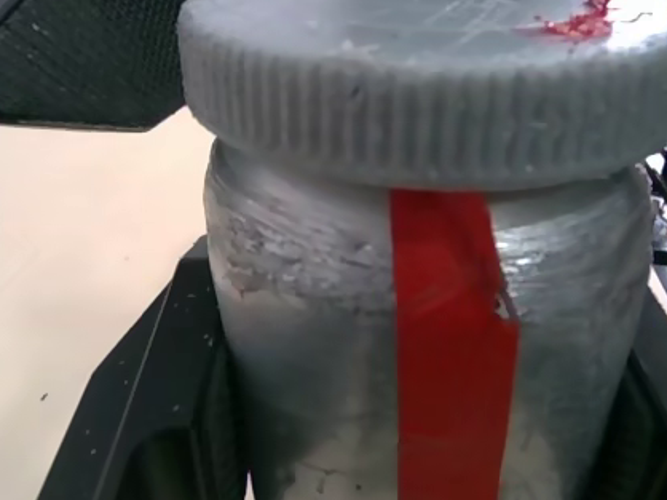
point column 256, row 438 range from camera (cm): 6.9
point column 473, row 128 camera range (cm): 5.3
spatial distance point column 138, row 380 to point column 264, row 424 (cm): 1.4
